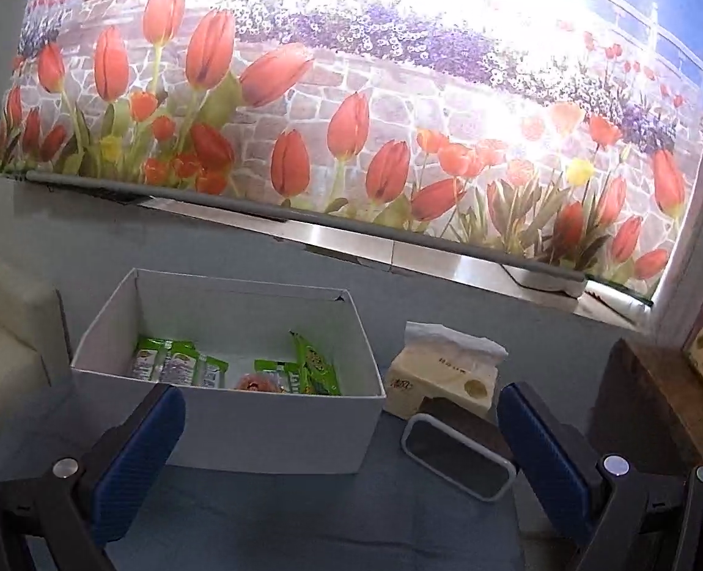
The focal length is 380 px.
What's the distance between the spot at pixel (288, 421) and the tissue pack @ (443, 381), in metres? Approximately 0.201 metres
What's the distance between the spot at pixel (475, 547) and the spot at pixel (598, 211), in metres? Approximately 0.546 metres
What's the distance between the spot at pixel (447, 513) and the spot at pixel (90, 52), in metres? Approximately 0.867 metres
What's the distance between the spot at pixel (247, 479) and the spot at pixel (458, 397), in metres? Approximately 0.253 metres
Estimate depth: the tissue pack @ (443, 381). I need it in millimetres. Approximately 430 millimetres
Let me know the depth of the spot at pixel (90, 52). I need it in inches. Approximately 17.6 inches
